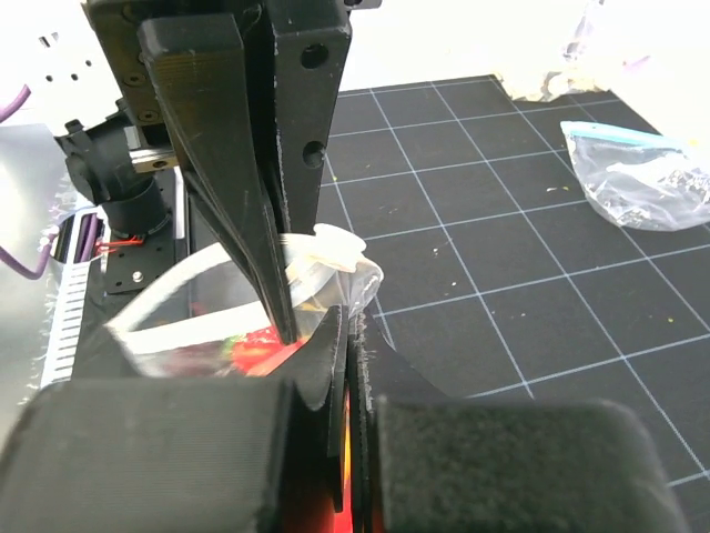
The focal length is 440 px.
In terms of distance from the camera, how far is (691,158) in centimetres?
58.9

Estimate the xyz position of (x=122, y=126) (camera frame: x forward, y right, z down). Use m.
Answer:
(0.393, -0.214, -0.127)

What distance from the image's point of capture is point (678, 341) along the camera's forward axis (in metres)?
0.432

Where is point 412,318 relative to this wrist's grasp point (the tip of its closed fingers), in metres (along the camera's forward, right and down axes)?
(0.293, 0.059, 0.035)

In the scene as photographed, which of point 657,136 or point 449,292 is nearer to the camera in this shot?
point 449,292

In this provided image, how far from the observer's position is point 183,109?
0.110m

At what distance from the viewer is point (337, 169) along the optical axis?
585mm

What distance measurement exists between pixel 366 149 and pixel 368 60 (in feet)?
0.701

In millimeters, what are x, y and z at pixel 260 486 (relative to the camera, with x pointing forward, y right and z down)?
(37, -8, 19)

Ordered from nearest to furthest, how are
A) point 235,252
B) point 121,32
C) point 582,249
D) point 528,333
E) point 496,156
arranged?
1. point 121,32
2. point 235,252
3. point 528,333
4. point 582,249
5. point 496,156

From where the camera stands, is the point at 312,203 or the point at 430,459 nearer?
the point at 430,459

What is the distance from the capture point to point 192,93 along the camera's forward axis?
0.108 m

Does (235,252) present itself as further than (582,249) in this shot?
No

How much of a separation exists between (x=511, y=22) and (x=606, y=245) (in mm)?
420

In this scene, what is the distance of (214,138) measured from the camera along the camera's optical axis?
121 millimetres

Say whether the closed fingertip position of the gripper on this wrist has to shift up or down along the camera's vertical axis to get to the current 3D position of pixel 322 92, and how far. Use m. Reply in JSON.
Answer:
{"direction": "up", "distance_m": 0.067}

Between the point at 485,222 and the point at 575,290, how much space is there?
12.8 centimetres

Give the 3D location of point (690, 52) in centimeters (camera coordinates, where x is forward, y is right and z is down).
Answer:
(62.2, 48.2, -30.8)

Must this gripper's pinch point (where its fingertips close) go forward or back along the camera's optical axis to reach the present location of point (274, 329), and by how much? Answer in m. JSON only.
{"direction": "forward", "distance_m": 0.024}

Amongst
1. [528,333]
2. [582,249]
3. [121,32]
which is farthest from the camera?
[582,249]

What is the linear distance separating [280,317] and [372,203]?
395 mm

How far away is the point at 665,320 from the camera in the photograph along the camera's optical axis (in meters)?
0.447

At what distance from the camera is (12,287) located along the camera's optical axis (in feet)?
1.475

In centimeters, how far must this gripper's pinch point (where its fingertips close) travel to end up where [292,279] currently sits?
2.6

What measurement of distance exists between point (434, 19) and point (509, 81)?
0.160 m

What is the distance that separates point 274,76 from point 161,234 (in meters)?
0.428

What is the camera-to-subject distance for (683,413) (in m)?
0.385
